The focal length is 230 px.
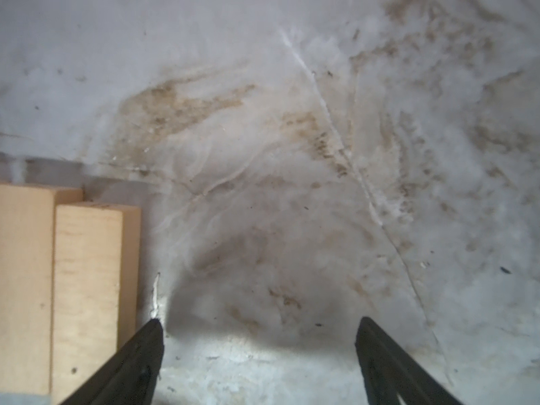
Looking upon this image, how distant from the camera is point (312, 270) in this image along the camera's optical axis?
10.2cm

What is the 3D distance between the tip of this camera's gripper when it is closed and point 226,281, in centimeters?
2.4

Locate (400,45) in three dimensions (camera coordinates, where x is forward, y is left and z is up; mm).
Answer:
(97, -54, 61)

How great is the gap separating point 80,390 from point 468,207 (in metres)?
0.15

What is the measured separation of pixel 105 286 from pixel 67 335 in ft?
0.08

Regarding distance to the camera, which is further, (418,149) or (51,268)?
(418,149)

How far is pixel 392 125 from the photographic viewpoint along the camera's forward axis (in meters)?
0.10

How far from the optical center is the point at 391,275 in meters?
0.10

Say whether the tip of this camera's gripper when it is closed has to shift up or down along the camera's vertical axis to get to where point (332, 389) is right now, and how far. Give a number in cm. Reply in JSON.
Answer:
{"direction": "down", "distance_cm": 3.1}

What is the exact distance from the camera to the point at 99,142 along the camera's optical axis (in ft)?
0.30

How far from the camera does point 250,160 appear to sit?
0.317 feet

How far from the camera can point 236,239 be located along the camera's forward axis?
9.9 centimetres

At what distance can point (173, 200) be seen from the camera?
0.10 meters

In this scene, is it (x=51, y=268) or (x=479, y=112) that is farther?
(x=479, y=112)

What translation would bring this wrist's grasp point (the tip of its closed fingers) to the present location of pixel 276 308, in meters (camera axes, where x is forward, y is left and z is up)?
(0.008, -0.008, 0.006)

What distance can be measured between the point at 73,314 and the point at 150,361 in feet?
0.11

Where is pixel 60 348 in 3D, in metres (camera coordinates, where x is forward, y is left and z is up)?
(0.083, 0.079, -0.052)

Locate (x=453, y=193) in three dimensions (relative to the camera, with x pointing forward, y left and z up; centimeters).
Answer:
(10.3, -8.0, 0.4)

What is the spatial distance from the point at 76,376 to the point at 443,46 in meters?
0.19

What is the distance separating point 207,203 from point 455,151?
0.357ft

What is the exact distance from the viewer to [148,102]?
0.301 feet

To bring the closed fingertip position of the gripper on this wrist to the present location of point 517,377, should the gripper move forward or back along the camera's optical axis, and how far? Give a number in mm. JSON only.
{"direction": "forward", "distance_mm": 19}

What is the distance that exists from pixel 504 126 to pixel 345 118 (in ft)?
0.23

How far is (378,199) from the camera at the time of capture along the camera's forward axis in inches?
4.00
